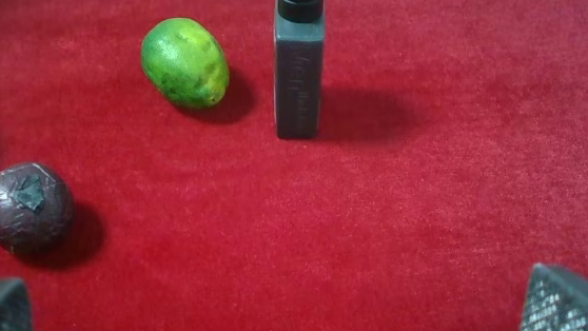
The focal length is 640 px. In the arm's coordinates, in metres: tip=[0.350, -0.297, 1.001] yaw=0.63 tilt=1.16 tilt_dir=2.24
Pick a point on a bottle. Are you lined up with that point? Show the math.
Bottle: pixel (298, 45)
Where the gripper would land, going straight down: below the picture
Error right in the picture ~ 0.020 m
Error up in the picture ~ 0.296 m
Picture right, in the arm's axes = (cos(yaw), sin(yaw)) = (cos(0.63), sin(0.63)) = (0.808, 0.589)
Picture up, in the arm's axes = (-sin(yaw), cos(yaw)) = (-0.589, 0.808)
Move = error right * picture right + error up * picture up = 0.020 * (0.808, 0.589) + 0.296 * (-0.589, 0.808) = (-0.158, 0.251) m
New position = tip + move = (0.350, -0.297) + (-0.158, 0.251) = (0.192, -0.046) m
Distance to move = sqrt((-0.158)**2 + 0.251**2) = 0.297 m
Lined up (within 0.02 m)? 0.297 >= 0.02, so no
